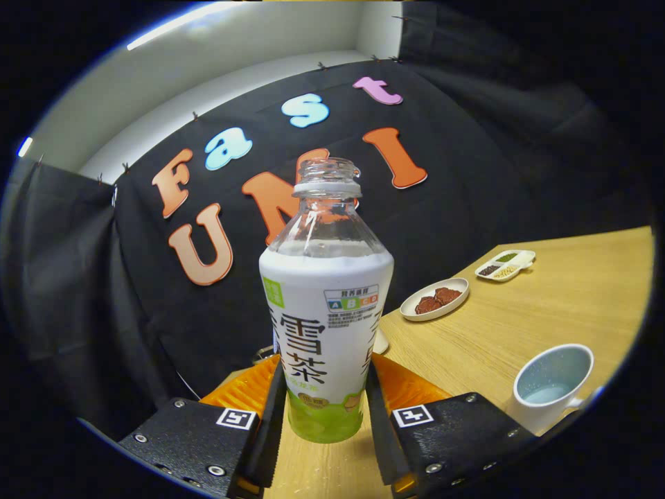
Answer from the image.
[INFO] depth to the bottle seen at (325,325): 8.2 centimeters
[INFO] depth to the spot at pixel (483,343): 29.2 centimeters
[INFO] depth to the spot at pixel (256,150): 80.5 centimeters
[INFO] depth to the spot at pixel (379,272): 8.3 centimeters
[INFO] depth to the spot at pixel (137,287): 72.4 centimeters
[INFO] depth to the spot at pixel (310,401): 9.8 centimeters
